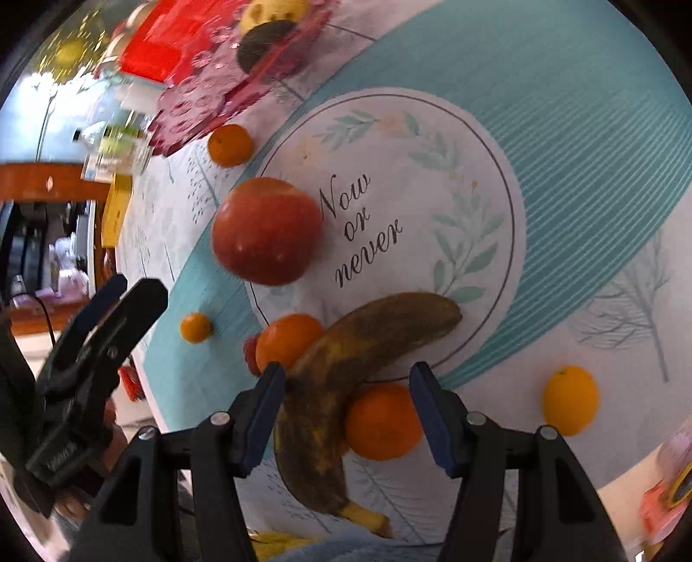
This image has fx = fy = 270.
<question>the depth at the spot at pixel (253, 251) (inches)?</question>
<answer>Depth: 5.0in.</answer>
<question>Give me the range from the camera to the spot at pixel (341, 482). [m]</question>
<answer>Approximately 0.112m.</answer>
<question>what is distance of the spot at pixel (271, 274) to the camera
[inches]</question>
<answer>That's 5.3in.</answer>
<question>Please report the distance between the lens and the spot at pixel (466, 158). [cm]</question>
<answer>Somewhere near 12.0cm.</answer>
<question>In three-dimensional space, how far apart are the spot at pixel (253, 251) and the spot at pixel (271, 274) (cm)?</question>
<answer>Roughly 1.6cm.</answer>
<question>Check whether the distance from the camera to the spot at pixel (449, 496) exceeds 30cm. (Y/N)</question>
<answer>N</answer>
